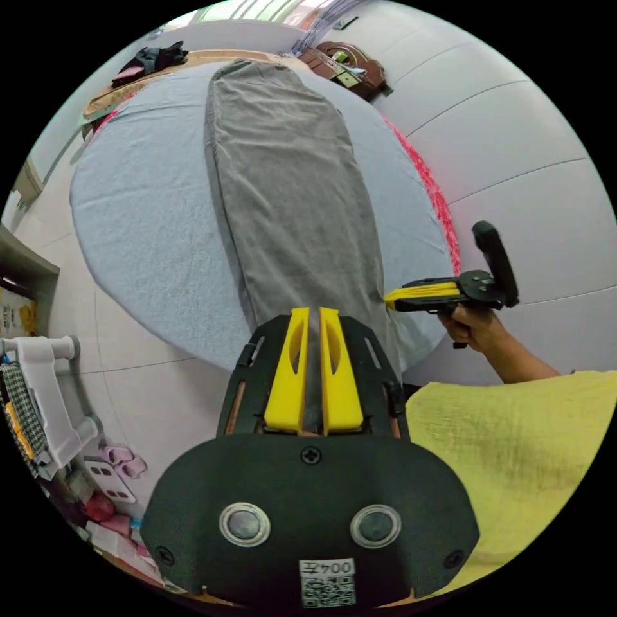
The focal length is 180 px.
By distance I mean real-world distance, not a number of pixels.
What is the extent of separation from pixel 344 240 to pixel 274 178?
196 mm

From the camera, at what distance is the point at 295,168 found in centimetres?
32.2

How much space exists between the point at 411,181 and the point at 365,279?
732mm

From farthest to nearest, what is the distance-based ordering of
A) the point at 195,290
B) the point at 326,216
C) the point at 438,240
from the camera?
the point at 438,240 → the point at 326,216 → the point at 195,290

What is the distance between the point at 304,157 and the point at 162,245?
14.49 inches

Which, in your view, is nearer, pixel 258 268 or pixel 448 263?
pixel 258 268

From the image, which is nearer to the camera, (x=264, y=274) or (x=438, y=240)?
(x=264, y=274)

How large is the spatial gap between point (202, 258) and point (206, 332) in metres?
0.112

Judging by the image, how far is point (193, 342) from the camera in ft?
0.741

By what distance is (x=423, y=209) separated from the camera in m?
0.655

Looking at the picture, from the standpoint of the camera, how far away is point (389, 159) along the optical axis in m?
0.591

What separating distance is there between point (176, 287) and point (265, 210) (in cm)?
19.9

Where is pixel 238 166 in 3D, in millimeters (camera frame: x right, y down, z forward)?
(-132, -268, 247)

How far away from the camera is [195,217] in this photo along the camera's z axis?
23.3 centimetres

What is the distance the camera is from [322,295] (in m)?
0.331

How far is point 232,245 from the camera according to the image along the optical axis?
0.860ft

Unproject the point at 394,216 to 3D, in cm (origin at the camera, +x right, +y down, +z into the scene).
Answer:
(27.1, -32.0, 50.2)

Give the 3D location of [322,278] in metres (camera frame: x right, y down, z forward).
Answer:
(0.022, -0.068, 0.336)

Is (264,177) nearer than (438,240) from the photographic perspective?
Yes

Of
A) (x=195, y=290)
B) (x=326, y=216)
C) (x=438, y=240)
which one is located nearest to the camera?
(x=195, y=290)

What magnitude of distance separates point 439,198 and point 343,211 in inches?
42.73

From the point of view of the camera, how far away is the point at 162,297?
20.6cm

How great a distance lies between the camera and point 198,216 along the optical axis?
23.6cm
